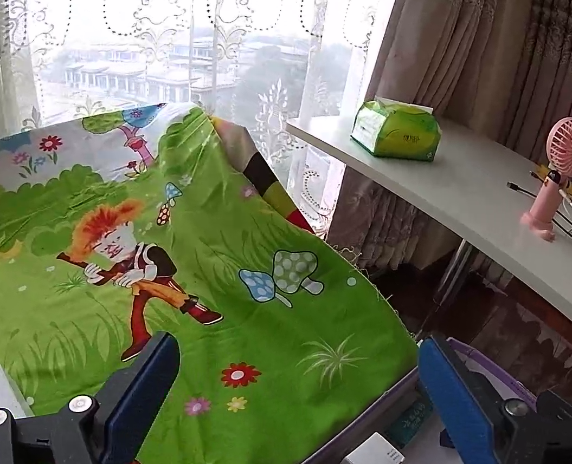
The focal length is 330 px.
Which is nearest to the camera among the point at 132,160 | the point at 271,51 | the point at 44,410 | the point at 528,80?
the point at 44,410

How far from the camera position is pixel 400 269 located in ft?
4.31

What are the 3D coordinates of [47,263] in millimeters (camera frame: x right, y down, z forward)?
(-326, 40, 372)

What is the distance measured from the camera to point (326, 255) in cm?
37.5

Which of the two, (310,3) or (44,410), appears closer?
(44,410)

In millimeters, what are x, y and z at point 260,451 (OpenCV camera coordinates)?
(-22, 177, 227)

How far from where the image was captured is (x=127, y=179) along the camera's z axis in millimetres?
488

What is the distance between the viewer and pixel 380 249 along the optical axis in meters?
1.19

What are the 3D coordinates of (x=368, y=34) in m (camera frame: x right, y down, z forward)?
(0.210, -0.517, 0.743)

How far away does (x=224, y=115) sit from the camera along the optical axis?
0.68 m

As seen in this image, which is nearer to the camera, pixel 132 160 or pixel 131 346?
pixel 131 346

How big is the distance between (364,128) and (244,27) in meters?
0.35

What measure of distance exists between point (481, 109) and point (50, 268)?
3.879ft

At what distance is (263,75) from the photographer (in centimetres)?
68.3

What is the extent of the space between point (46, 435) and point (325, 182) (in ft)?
3.31

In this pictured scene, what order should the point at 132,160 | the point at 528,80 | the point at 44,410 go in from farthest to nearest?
the point at 528,80 > the point at 132,160 > the point at 44,410

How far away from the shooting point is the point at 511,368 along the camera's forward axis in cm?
111.5

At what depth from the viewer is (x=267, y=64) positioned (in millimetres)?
675

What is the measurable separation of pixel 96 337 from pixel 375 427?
338mm

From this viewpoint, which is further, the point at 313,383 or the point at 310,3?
the point at 310,3

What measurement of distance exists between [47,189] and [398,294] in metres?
1.23

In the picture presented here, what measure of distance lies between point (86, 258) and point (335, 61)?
697 millimetres

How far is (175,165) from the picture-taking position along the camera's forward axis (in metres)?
0.46
